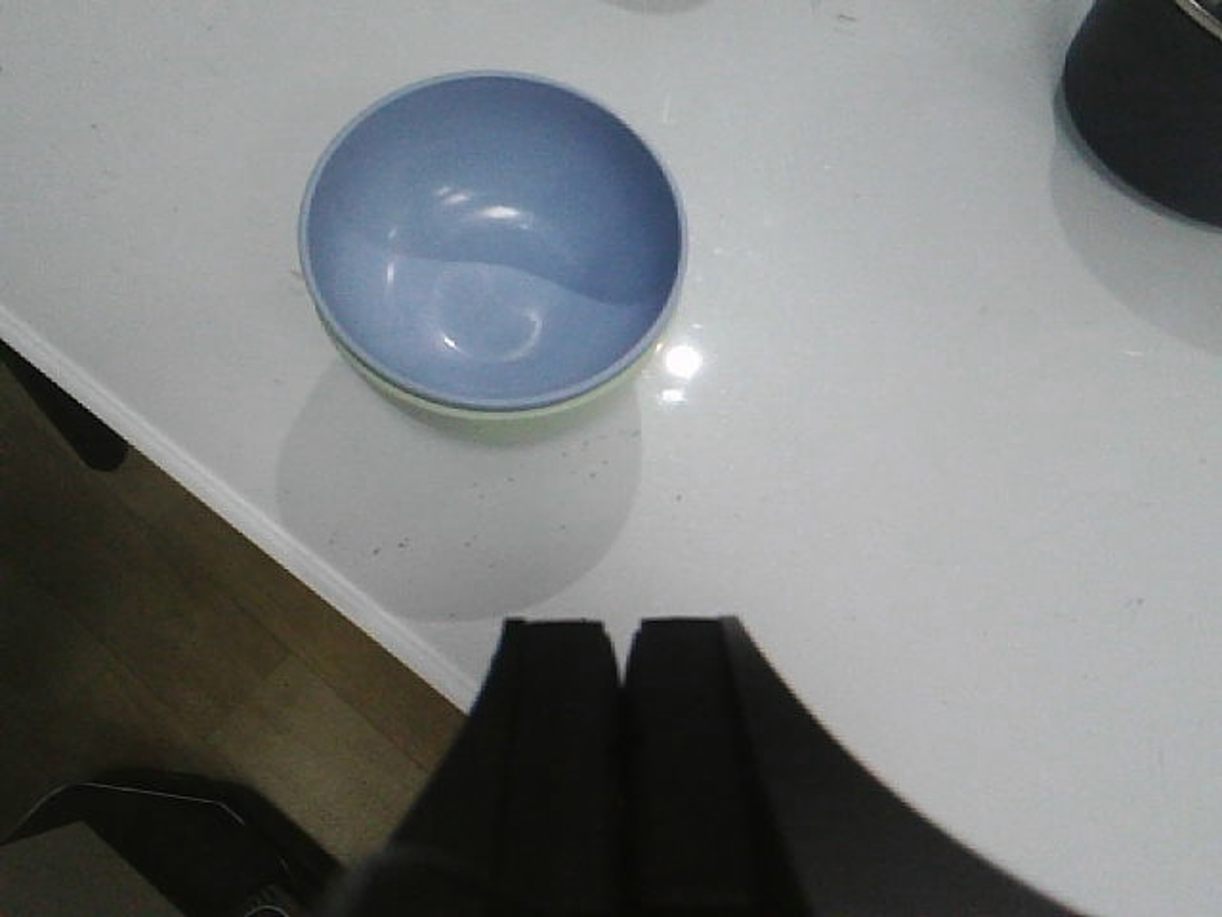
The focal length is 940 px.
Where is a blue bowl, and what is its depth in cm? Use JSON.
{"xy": [489, 237], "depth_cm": 38.9}
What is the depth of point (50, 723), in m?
1.013
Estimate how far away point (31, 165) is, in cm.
42.2
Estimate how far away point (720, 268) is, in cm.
42.2
